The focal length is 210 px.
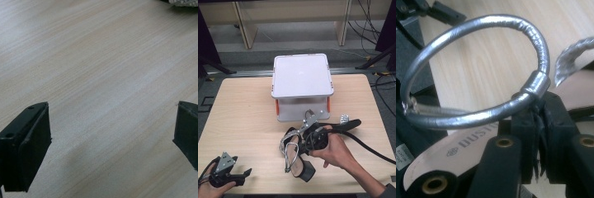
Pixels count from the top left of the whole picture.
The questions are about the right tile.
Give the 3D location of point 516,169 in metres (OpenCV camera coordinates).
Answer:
(0.006, 0.020, 0.060)

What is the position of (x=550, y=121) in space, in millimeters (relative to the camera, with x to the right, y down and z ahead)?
(21, 9, 81)

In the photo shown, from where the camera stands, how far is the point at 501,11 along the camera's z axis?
0.29 metres

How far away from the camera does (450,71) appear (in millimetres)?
286

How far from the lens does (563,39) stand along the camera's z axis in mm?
250

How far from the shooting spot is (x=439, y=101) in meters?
0.28

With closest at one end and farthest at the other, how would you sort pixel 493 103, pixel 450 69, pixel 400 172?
1. pixel 493 103
2. pixel 450 69
3. pixel 400 172

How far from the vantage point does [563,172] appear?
0.08 metres

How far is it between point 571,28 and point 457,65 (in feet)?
0.50

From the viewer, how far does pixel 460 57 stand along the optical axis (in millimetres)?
288

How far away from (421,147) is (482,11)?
23.3cm

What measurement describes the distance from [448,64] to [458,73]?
22 mm

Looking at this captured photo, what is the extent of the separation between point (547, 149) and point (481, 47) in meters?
0.22

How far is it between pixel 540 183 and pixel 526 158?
0.491 ft

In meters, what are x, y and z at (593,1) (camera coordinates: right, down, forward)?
(0.123, -0.122, 0.252)

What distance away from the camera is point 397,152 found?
0.34m

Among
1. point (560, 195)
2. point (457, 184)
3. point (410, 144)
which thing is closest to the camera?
point (457, 184)

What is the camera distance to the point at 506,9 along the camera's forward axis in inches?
11.39

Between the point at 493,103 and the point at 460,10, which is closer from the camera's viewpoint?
the point at 493,103

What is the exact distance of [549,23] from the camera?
0.859ft

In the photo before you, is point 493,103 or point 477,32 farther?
point 477,32

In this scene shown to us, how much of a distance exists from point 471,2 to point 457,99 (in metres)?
0.15

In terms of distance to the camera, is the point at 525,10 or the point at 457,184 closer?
the point at 457,184
